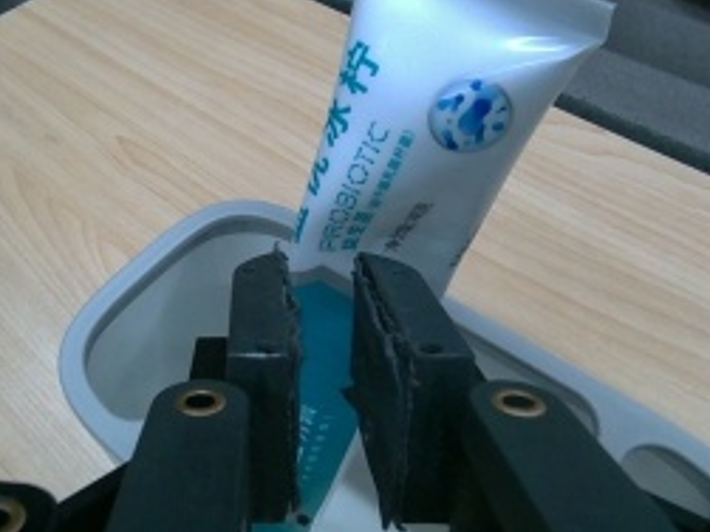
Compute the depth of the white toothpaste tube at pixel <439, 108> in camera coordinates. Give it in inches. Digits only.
4.0
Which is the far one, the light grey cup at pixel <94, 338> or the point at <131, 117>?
point at <131, 117>
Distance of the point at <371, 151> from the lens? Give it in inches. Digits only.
4.3
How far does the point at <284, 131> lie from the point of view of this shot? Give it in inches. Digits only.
13.7
